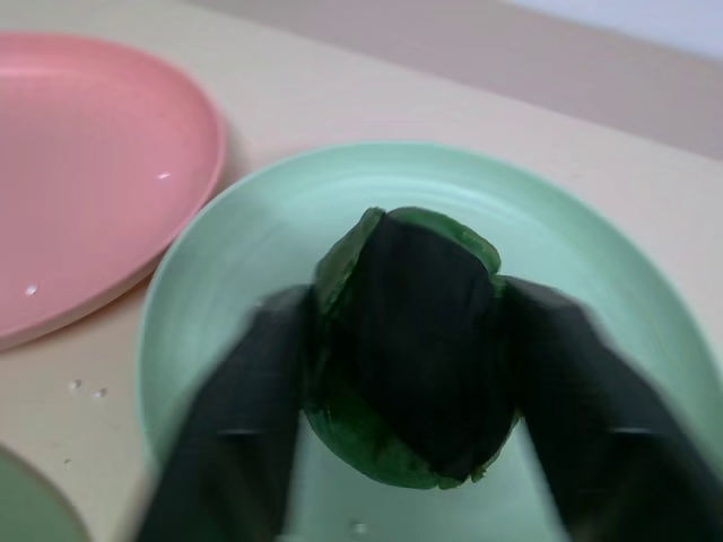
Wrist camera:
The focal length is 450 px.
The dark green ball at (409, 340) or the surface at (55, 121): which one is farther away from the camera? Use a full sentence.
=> Between the dark green ball at (409, 340) and the surface at (55, 121), the object deeper in the scene is the surface at (55, 121).
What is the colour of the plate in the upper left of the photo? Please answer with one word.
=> Pink
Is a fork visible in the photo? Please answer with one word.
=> No
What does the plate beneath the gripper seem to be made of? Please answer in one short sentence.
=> The plate seems to be made of smooth plastic.
